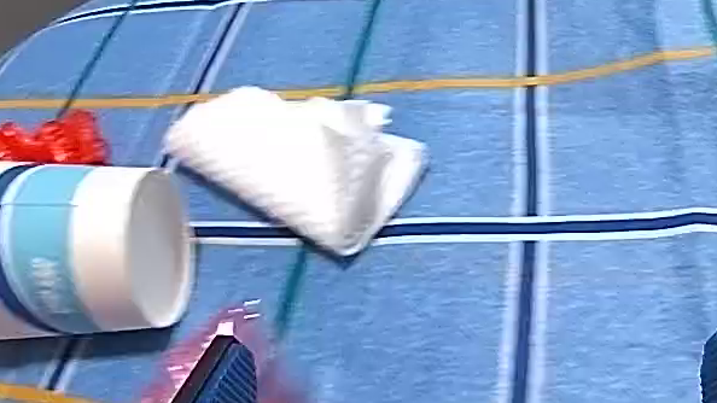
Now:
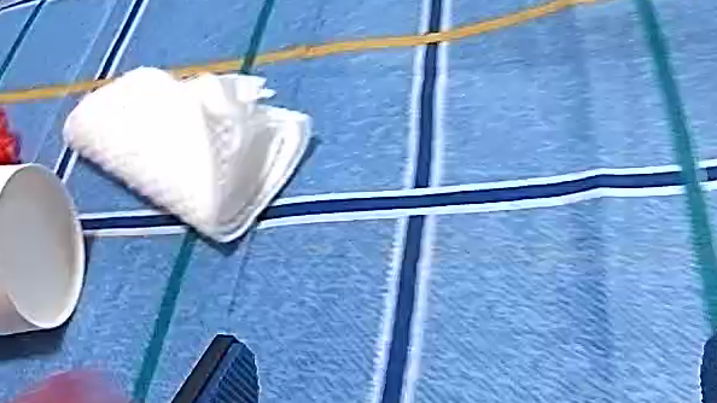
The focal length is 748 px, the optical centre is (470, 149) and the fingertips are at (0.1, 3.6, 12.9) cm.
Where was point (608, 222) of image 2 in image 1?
[704, 253]
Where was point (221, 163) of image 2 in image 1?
[348, 182]
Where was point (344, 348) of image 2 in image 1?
[468, 355]
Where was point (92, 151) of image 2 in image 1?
[197, 162]
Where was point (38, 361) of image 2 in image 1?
[143, 359]
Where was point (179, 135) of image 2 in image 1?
[297, 153]
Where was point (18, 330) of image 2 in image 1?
[130, 327]
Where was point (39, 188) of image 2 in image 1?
[160, 193]
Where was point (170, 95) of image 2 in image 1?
[286, 115]
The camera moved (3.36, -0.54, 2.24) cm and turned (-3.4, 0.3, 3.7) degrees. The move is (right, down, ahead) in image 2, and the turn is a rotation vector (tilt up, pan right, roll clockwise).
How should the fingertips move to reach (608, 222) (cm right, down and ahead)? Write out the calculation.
In image 1: (704, 253)
Lens distortion: too large to triangulate
Depth by eye ≈ 19.1 cm
Right of the camera = (x - centre x) × depth / focal length = (608 - 470) × 19.1 / 748 = 3.5 cm
Down from the camera = (y - centre y) × depth / focal length = (222 - 149) × 19.1 / 748 = 1.9 cm
Offset = (right, down, depth) - fingertips = (3.5, 1.9, 19.1) - (0.1, 3.6, 12.9) = (3.4, -1.7, 6.2) cm
Would the fingertips close on that exact spot? no
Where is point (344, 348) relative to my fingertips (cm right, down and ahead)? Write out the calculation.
In image 1: (468, 355)
Lens distortion: small
Without the rotation = (468, 355) rotated by (3.4, -0.3, -3.7) degrees = (476, 308)
Parallax in x = 476 - 344 = 132 px
Pixels from centre = 476 - 470 = 6 px
Depth = (focal length × move right - pixels from centre × move ahead) / parallax = (748 × 3.36 - 6 × 2.24) / 132 = (2513.28 - 13.44) / 132 = 2499.84 / 132 = 18.9 cm
Right of the camera ≈ -3.3 cm
Down from the camera ≈ 5.2 cm
Offset = (right, down, depth) - fingertips = (-3.3, 5.2, 18.9) - (0.1, 3.6, 12.9) = (-3.4, 1.6, 6.0) cm
Would the fingertips close on that exact spot? no
